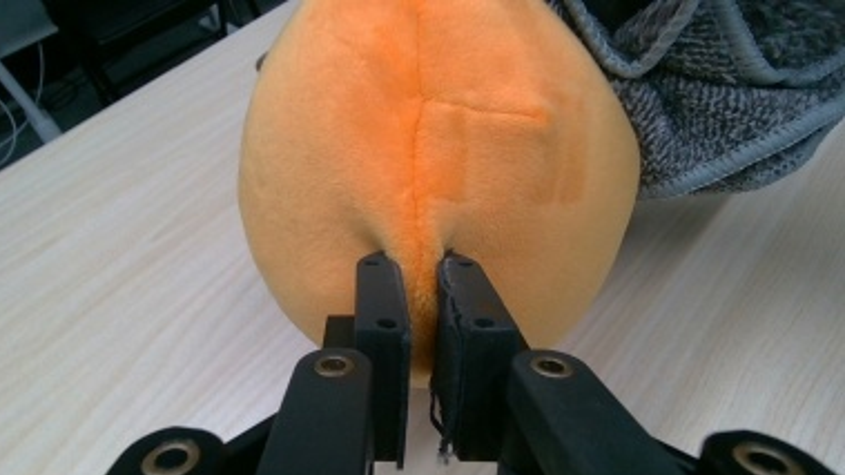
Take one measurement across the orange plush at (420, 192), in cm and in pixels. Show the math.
True span ≈ 10.7 cm
Endpoints: (239, 192), (634, 192)
Span in the image = 634 − 239 = 395 px
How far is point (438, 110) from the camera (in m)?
0.101
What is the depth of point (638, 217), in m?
0.221
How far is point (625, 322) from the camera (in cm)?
19.1
